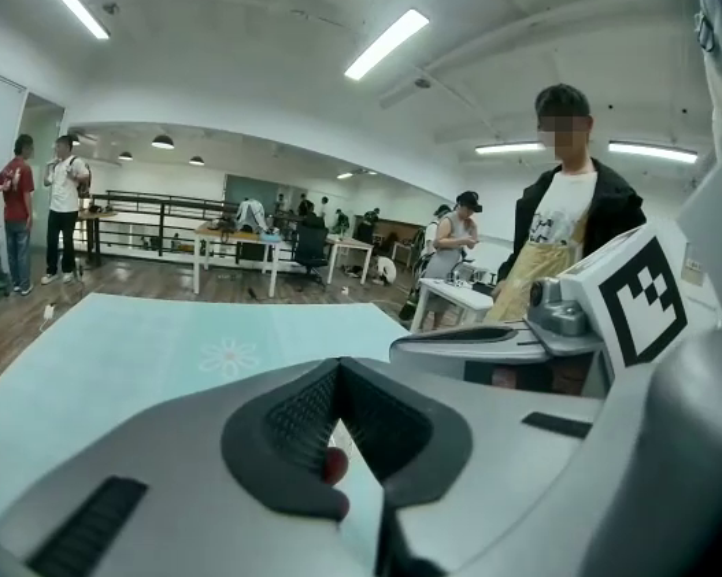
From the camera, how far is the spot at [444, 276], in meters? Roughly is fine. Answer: The spot at [444, 276] sits about 1.9 meters away.
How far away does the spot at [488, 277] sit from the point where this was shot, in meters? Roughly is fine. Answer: 4.3 meters from the camera.
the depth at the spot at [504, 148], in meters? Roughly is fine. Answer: About 2.4 meters.
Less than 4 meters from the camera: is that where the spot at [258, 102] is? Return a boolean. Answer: True
